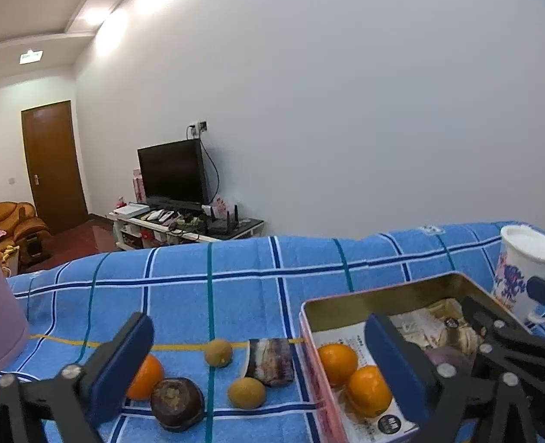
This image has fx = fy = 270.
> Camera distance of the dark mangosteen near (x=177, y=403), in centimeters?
Approximately 15.1 cm.
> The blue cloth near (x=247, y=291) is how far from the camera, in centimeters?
Estimated at 28.0 cm.
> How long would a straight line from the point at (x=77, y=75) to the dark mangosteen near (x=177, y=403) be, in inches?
Around 186.4 in, point to point.
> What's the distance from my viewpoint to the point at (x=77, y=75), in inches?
It's roughly 112.6 in from the lens.
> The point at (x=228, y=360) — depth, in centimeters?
The point at (x=228, y=360) sits about 21.5 cm away.
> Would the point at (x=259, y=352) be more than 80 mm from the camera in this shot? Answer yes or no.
Yes
